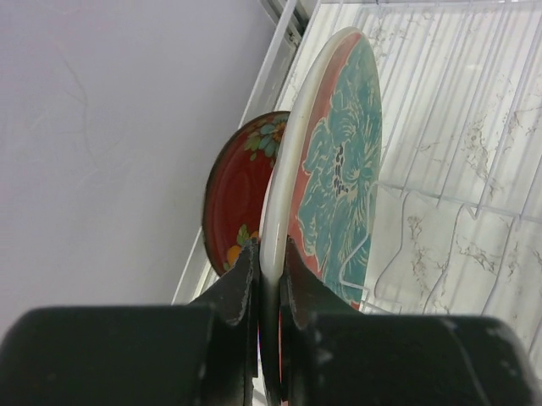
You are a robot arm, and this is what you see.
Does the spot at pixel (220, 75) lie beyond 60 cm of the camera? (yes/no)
no
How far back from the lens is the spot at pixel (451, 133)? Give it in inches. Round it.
12 in
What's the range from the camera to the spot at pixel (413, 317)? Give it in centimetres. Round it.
3 cm
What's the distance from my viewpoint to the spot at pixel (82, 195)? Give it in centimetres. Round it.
30 cm
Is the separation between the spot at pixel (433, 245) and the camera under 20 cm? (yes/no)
no
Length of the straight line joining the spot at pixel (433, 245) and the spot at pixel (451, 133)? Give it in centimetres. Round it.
11 cm
